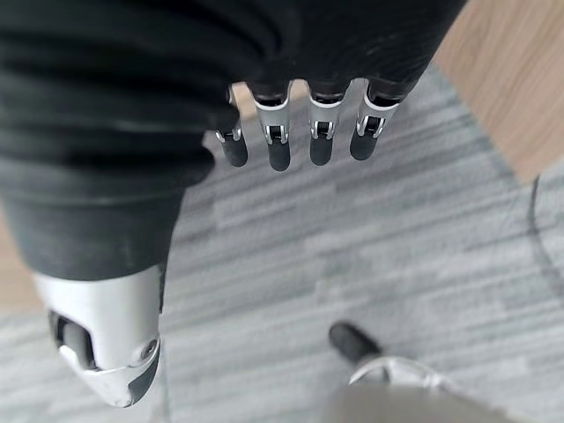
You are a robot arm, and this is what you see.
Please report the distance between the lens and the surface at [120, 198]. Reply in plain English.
Approximately 57 millimeters.
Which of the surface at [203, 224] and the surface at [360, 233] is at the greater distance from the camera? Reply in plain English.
The surface at [203, 224] is farther.
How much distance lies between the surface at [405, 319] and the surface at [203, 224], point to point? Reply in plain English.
I get 534 millimeters.
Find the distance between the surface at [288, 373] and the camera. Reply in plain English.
Around 623 millimeters.
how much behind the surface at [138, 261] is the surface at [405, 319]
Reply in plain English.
516 millimeters more distance.
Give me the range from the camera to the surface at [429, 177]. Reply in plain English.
The camera is 634 millimeters from the surface at [429, 177].
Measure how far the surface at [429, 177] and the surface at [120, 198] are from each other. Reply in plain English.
They're about 707 millimeters apart.
